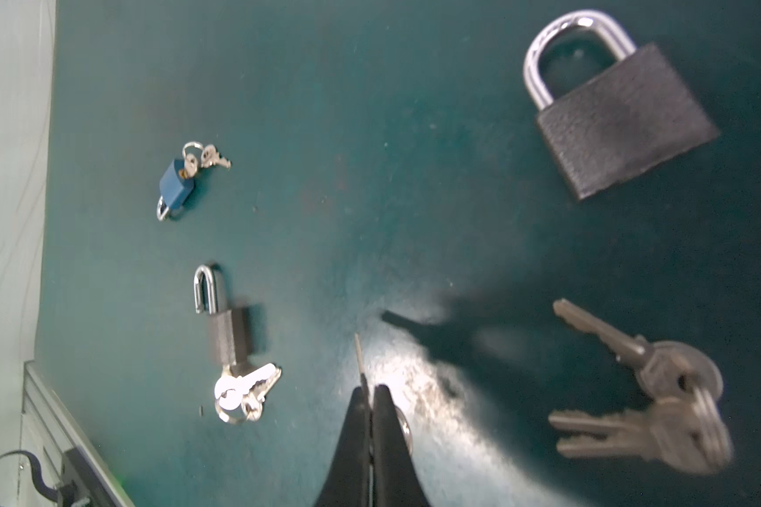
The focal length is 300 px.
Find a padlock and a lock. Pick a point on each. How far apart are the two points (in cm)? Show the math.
Padlock: at (632, 118), depth ≈ 8.0 cm
Lock: at (226, 320), depth ≈ 17.1 cm
Offset across the image ≈ 17.2 cm
Depth offset = 17.1 − 8.0 = 9.1 cm
Straight-line distance = √(offset across the image² + depth offset²) = √(17.2² + 9.1²) = 19.5 cm
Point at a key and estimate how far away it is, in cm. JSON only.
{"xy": [649, 359], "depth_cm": 8.4}
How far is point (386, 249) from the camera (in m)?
0.130
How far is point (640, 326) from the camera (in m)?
0.087
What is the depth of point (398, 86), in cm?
12.9
